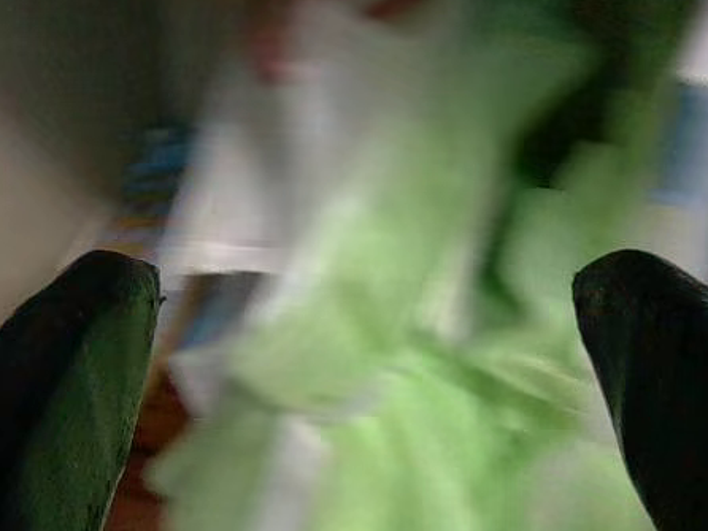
What is the depth value of the spot at pixel x=70, y=290 (centimeters)? Round it. Just the number.
8
What is the depth value of the spot at pixel x=127, y=393 (centimeters)? Round it. Just the number.
9
What is the depth value of the spot at pixel x=315, y=278 (centimeters)? Round it. Just the number.
26
What is the depth value of the spot at pixel x=616, y=316 (centimeters)? Round it. Just the number.
9
What is the depth value of the spot at pixel x=270, y=132 (centimeters)? Round it. Just the number.
23
